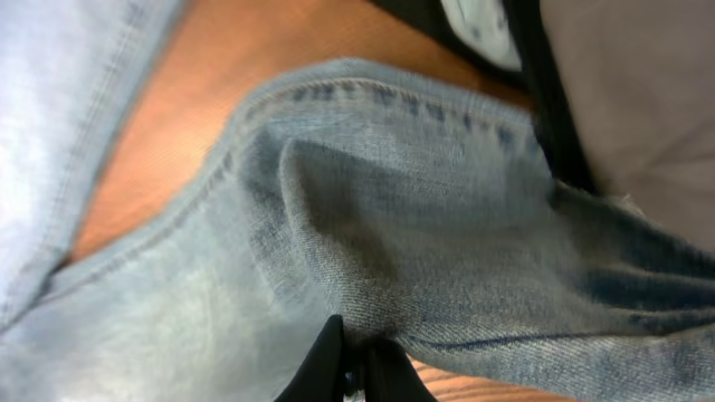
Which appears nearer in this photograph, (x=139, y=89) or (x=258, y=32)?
(x=258, y=32)

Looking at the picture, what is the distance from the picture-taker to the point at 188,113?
258mm

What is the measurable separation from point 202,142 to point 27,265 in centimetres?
24.1

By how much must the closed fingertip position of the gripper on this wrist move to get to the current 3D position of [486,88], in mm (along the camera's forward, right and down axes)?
(96, 70, -93)

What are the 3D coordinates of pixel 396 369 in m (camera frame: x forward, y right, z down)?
(0.063, 0.007, 0.030)

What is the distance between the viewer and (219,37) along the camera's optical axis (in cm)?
23.6

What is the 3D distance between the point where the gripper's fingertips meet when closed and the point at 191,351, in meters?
0.236

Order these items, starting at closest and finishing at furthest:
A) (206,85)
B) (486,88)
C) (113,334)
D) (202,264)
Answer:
(486,88) < (206,85) < (202,264) < (113,334)

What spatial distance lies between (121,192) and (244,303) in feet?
0.484

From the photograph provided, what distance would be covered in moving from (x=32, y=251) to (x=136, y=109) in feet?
0.624

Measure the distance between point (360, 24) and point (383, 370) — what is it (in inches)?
7.43

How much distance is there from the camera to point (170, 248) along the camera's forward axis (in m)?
0.279

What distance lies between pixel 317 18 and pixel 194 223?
16.8cm

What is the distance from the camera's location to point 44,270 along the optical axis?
0.333 m

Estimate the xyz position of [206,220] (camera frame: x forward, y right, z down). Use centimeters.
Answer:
(26.5, -10.8, 1.5)

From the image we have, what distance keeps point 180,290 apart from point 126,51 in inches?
7.17

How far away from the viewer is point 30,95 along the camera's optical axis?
0.303 meters

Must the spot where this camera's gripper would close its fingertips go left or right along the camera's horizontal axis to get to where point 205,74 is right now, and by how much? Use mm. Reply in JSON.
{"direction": "left", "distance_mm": 101}

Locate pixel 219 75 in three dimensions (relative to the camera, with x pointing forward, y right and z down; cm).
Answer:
(24.2, -9.0, -8.3)

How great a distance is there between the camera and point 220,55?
9.38 inches

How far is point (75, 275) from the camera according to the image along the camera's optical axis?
0.316 m

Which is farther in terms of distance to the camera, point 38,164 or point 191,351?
point 38,164

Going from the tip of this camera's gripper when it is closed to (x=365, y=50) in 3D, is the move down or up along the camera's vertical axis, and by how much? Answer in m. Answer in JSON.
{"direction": "up", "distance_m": 0.119}

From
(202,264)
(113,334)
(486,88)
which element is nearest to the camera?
(486,88)

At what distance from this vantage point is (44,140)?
1.037 feet

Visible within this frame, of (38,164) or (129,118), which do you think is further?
(38,164)

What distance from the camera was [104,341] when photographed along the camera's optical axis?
1.010ft
